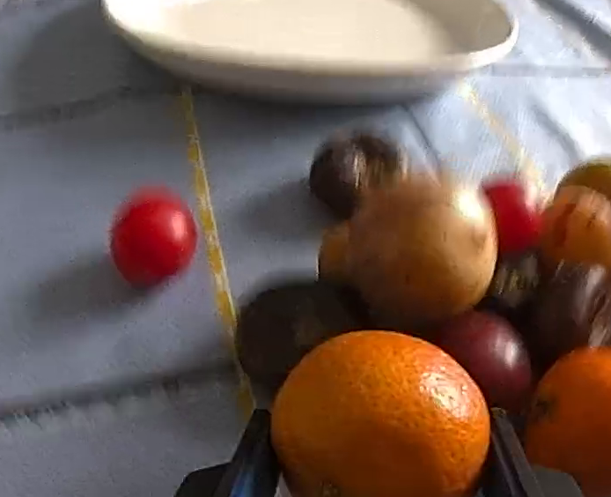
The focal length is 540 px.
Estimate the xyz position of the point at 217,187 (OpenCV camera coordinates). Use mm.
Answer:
(-37, -26, 226)

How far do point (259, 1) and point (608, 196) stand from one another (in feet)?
0.884

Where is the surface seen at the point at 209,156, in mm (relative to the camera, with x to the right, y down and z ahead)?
(-44, -41, 239)

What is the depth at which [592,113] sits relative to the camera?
31.0cm

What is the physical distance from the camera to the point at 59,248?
0.650 ft

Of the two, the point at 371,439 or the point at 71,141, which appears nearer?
the point at 371,439

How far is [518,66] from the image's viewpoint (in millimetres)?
338

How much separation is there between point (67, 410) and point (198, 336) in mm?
51

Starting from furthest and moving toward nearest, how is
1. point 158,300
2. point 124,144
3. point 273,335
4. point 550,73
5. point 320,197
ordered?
point 550,73
point 124,144
point 320,197
point 158,300
point 273,335

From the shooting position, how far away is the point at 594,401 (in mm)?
121

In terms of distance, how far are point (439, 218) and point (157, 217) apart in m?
0.091

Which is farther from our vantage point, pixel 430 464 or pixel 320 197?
pixel 320 197

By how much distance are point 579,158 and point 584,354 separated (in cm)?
17.4

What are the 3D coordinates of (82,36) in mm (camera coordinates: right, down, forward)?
(-149, -139, 317)

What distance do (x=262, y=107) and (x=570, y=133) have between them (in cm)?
17.6

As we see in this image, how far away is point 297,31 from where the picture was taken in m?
0.326

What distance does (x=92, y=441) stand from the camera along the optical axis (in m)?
0.148

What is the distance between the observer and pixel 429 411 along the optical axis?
0.314 feet

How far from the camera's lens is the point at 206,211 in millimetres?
215

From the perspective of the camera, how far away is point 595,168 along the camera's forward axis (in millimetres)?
210

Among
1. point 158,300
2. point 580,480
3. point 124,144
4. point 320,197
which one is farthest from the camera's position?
point 124,144

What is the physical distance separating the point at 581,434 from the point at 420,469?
2.27 inches

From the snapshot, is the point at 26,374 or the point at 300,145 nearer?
the point at 26,374
